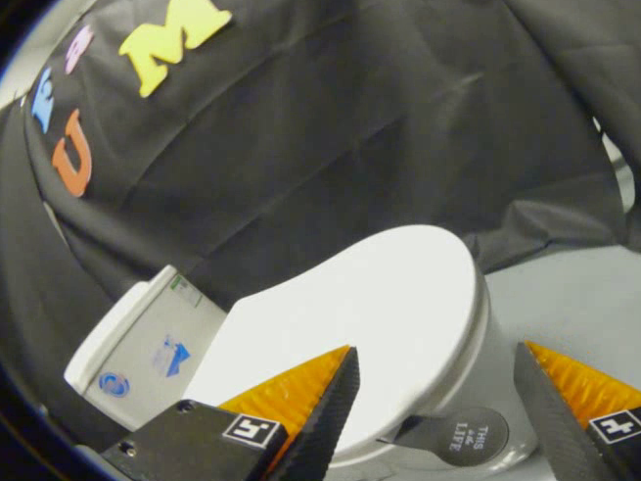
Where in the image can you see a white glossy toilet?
(382,328)

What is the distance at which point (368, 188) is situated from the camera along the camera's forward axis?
0.888 m

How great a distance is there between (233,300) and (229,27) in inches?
42.32

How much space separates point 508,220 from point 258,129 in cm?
79.7

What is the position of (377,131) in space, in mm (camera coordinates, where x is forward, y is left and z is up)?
(797, -137, 334)

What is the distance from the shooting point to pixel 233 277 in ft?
3.775

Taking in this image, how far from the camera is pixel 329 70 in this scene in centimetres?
73.1

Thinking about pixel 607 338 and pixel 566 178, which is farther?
pixel 566 178

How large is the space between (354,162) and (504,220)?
0.484 m

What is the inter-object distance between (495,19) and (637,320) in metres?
0.822

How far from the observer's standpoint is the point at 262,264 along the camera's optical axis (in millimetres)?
1091

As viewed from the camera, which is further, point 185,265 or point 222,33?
point 185,265

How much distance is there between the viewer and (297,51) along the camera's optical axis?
71.7 centimetres

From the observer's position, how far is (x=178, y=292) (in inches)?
21.66

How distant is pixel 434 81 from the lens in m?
0.677

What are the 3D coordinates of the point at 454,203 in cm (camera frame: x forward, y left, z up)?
(84.1, -38.1, 12.3)

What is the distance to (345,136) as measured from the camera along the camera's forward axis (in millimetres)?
822
